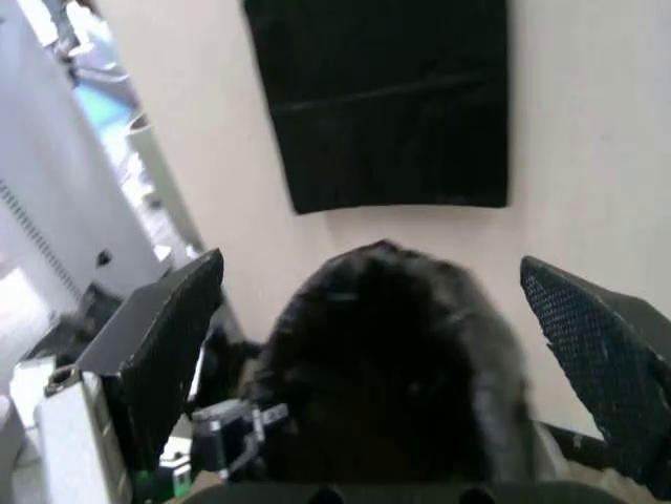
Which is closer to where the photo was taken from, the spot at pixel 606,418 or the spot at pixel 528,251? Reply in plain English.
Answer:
In the comparison between the spot at pixel 606,418 and the spot at pixel 528,251, the closer to the camera is the spot at pixel 606,418.
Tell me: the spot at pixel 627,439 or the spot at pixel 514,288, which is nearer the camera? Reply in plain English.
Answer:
Between the spot at pixel 514,288 and the spot at pixel 627,439, the nearer to the camera turns out to be the spot at pixel 627,439.
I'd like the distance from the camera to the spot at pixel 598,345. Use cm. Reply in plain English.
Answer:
As far as I can tell, the spot at pixel 598,345 is 8.3 centimeters from the camera.
